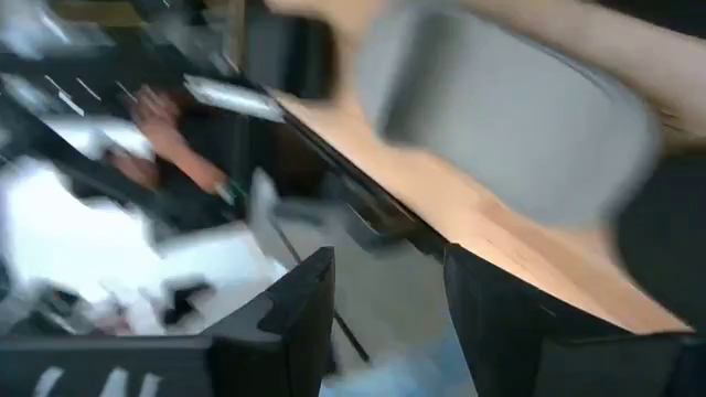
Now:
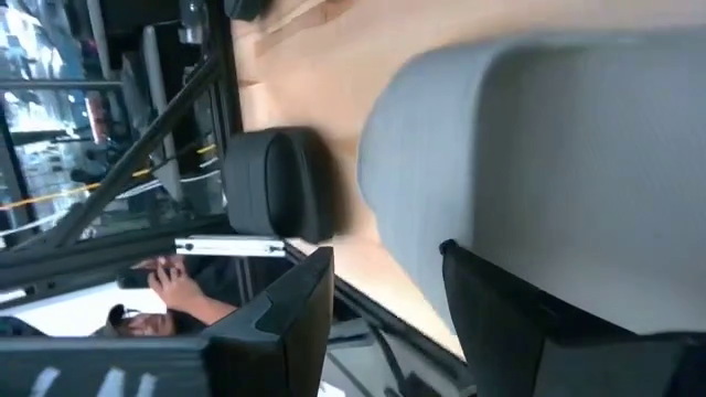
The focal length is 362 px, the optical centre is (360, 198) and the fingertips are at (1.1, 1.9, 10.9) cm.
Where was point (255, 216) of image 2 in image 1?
[266, 73]
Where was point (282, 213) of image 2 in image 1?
[289, 75]
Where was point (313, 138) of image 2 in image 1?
[324, 27]
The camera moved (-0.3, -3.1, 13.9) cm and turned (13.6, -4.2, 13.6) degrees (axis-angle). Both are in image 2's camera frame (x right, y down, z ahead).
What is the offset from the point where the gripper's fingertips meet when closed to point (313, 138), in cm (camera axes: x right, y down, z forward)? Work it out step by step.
In image 1: (324, 27)
Lens distortion: small, but the point shifts too little to triangulate reliably
Depth ≈ 30.7 cm
Right of the camera = (x - centre x) * depth / focal length = (313 - 360) * 30.7 / 362 = -4.0 cm
Down from the camera = (y - centre y) * depth / focal length = (138 - 198) * 30.7 / 362 = -5.1 cm
Offset = (right, down, depth) - fingertips = (-4.0, -5.1, 30.7) - (1.1, 1.9, 10.9) = (-5.1, -7.0, 19.8) cm
Is that point where the fingertips would close? no
